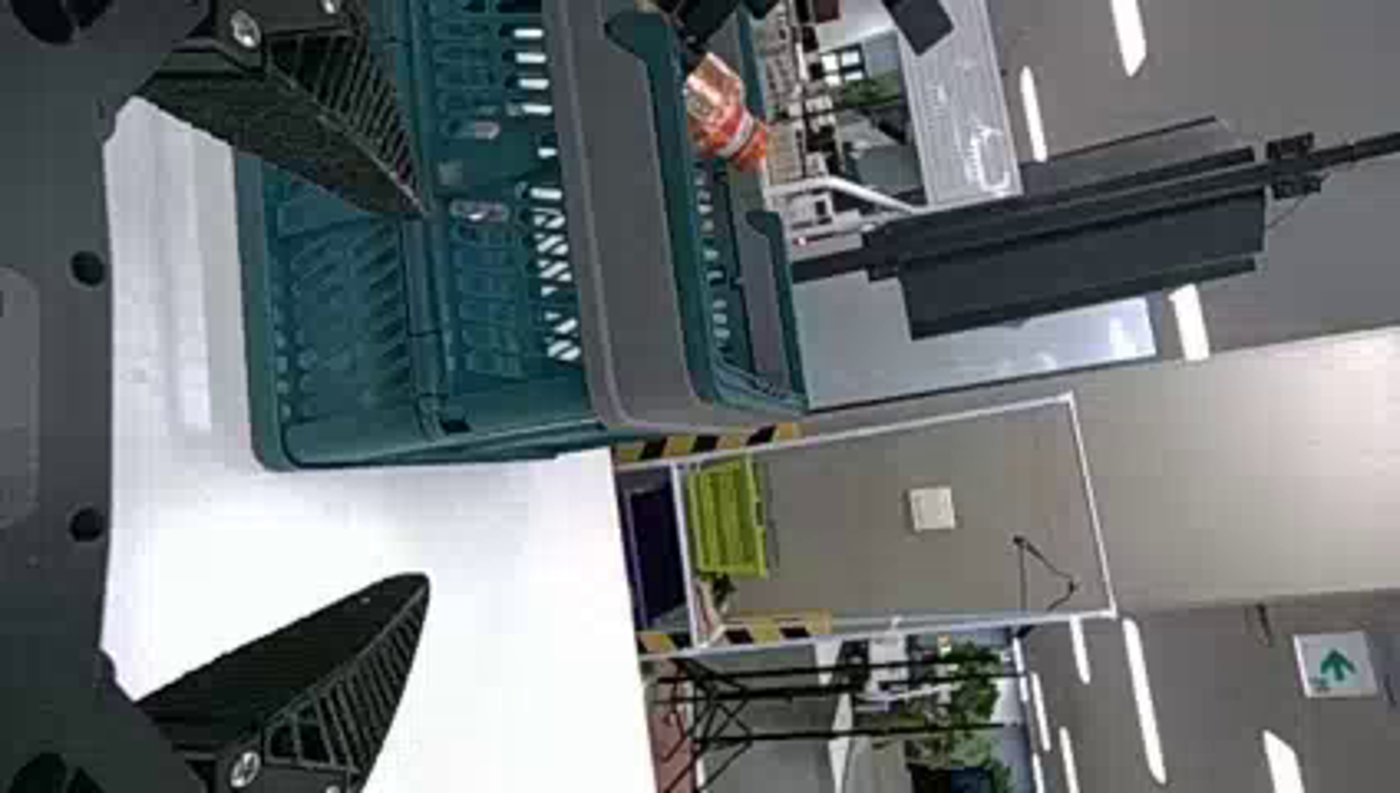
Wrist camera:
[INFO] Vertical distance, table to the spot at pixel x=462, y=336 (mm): 124
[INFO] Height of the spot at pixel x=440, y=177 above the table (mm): 123
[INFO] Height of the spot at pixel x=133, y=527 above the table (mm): 0
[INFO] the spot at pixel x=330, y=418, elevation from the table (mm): 50
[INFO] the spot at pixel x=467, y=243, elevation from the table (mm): 131
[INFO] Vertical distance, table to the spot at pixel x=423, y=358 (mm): 109
